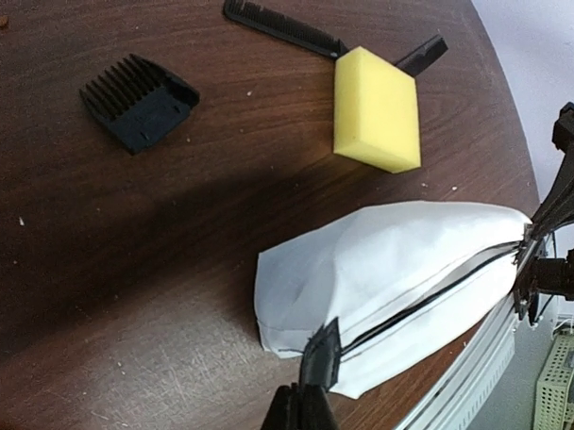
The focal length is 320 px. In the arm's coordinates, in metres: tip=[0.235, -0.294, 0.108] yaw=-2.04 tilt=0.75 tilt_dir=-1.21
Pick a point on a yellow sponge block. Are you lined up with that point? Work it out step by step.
Yellow sponge block: pixel (375, 93)
Where the gripper would land if lowered vertically: (210, 338)
Gap right in the picture: about 0.105 m
Gap up in the picture: about 0.172 m
Picture right, in the arm's axes = (cos(yaw), sin(yaw)) = (cos(-2.04), sin(-2.04)) = (-0.452, -0.892)
Picture up, in the arm's axes = (-sin(yaw), cos(yaw)) = (0.892, -0.452)
Move = gap right * picture right + gap up * picture up = 0.105 * (-0.452, -0.892) + 0.172 * (0.892, -0.452) = (0.106, -0.171) m
New position = tip + move = (0.235, -0.294) + (0.106, -0.171) = (0.341, -0.465) m
Length of the move = sqrt(0.106^2 + (-0.171)^2) = 0.201 m
Lined up (within 0.02 m)? 0.201 >= 0.02, so no
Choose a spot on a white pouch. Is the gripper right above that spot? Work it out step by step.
White pouch: pixel (366, 268)
Where the gripper would land if lowered vertically: (210, 338)
Gap right in the picture: about 0.041 m
Gap up in the picture: about 0.043 m
Picture right, in the arm's axes = (cos(yaw), sin(yaw)) = (cos(-2.04), sin(-2.04)) = (-0.452, -0.892)
Picture up, in the arm's axes = (-sin(yaw), cos(yaw)) = (0.892, -0.452)
Move = gap right * picture right + gap up * picture up = 0.041 * (-0.452, -0.892) + 0.043 * (0.892, -0.452) = (0.020, -0.056) m
New position = tip + move = (0.235, -0.294) + (0.020, -0.056) = (0.255, -0.350) m
Length of the move = sqrt(0.020^2 + (-0.056)^2) = 0.059 m
Lined up (within 0.02 m)? 0.059 >= 0.02, so no
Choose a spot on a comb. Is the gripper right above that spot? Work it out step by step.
Comb: pixel (138, 99)
Where the gripper would land if lowered vertically: (210, 338)
Gap right in the picture: about -0.053 m
Gap up in the picture: about 0.136 m
Picture right, in the arm's axes = (cos(yaw), sin(yaw)) = (cos(-2.04), sin(-2.04)) = (-0.452, -0.892)
Picture up, in the arm's axes = (-sin(yaw), cos(yaw)) = (0.892, -0.452)
Move = gap right * picture right + gap up * picture up = -0.053 * (-0.452, -0.892) + 0.136 * (0.892, -0.452) = (0.145, -0.014) m
New position = tip + move = (0.235, -0.294) + (0.145, -0.014) = (0.380, -0.308) m
Length of the move = sqrt(0.145^2 + (-0.014)^2) = 0.146 m
Lined up (within 0.02 m)? 0.146 >= 0.02, so no
